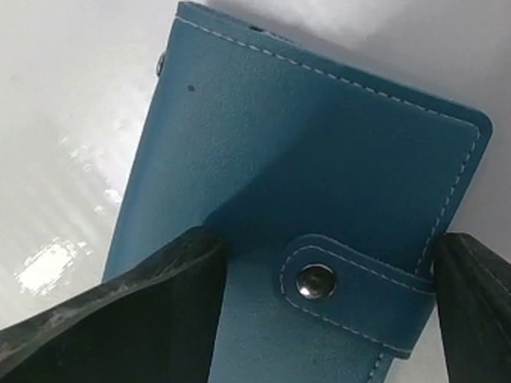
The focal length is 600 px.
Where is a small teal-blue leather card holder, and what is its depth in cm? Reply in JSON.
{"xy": [317, 163], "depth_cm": 14.0}
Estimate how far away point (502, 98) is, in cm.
16.6
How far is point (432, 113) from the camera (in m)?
0.14
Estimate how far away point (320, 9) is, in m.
0.17
